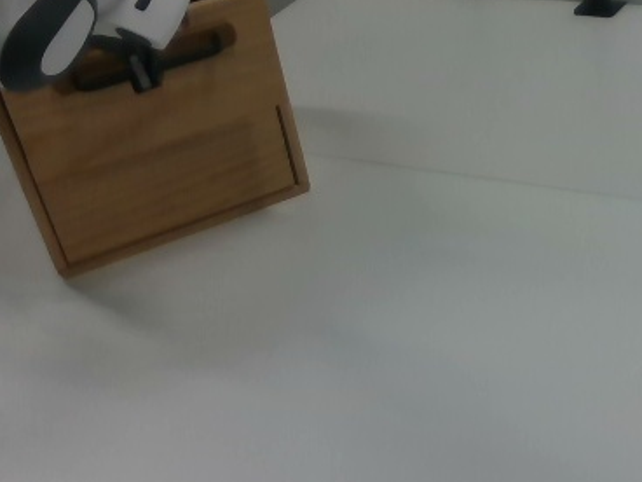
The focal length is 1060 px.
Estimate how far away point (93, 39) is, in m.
1.02
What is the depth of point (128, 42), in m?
1.03
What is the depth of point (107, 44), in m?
1.03
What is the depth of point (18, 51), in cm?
84.4
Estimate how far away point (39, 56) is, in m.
0.85
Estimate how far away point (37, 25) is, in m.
0.85
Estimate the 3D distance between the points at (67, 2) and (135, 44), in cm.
18.2
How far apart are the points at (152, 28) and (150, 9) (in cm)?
1.8
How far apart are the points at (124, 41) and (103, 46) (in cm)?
2.3
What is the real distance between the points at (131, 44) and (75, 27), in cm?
16.2
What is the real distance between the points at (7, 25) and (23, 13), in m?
0.02
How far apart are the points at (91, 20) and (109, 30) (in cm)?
7.3
